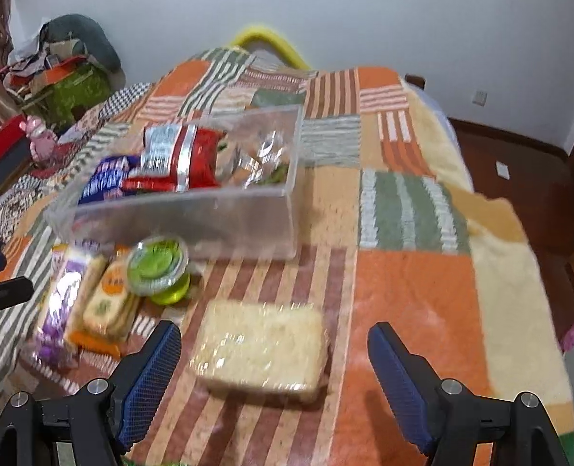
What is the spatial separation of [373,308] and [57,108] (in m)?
1.786

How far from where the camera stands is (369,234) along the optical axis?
0.243 meters

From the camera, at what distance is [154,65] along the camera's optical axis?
56.78 inches

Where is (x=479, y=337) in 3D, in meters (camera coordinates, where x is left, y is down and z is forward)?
(-0.136, 0.070, 0.168)

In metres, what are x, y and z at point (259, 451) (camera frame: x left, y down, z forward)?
(0.014, 0.119, 0.130)

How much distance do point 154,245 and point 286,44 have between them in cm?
148.9

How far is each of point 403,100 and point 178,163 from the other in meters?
0.496

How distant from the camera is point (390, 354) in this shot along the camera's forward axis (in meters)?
0.089

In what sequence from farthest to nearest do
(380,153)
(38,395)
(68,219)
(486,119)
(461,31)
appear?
1. (486,119)
2. (461,31)
3. (380,153)
4. (68,219)
5. (38,395)

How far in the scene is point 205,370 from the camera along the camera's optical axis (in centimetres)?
14.5

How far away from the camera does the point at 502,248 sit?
22.4 centimetres

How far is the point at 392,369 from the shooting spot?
87 millimetres

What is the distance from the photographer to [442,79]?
4.354ft

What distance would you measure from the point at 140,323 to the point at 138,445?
99 millimetres

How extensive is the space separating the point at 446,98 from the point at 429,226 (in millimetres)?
1617

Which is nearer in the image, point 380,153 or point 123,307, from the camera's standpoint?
point 123,307

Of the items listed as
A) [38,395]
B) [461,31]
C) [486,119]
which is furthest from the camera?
[486,119]

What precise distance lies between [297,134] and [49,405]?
239 millimetres

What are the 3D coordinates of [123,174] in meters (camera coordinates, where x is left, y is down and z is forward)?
(0.151, -0.057, 0.245)

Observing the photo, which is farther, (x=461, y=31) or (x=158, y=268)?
(x=461, y=31)

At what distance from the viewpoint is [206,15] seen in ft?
3.989

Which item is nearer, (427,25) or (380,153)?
(380,153)

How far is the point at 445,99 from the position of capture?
1412mm
